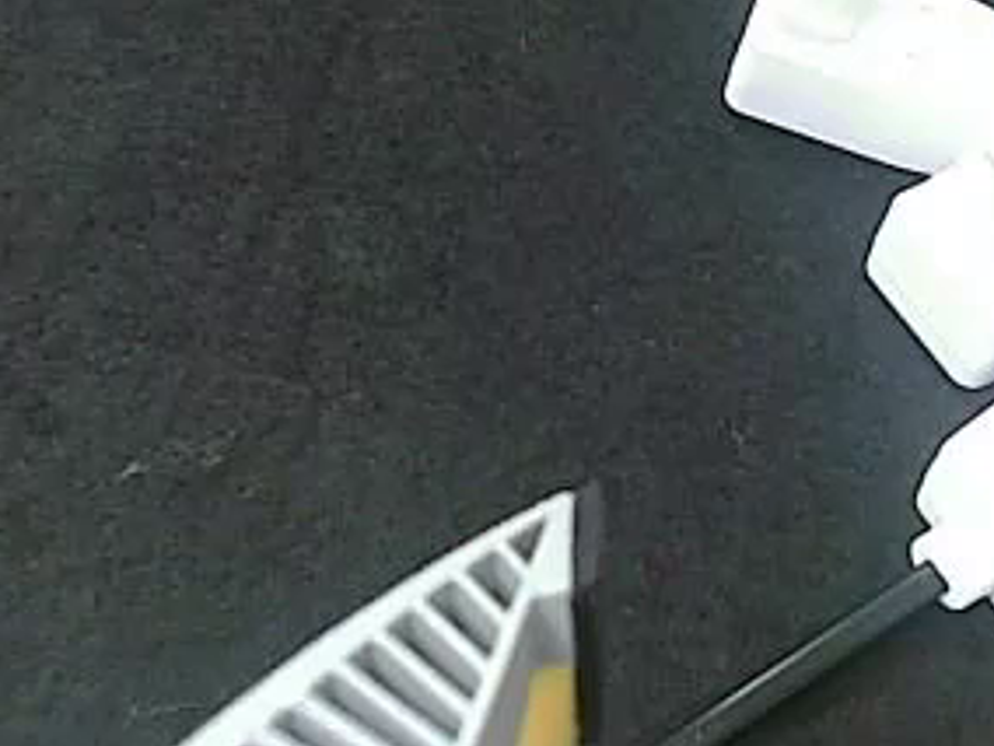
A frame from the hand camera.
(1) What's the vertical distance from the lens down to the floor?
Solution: About 0.206 metres.
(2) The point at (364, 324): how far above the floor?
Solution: About 0.000 metres.
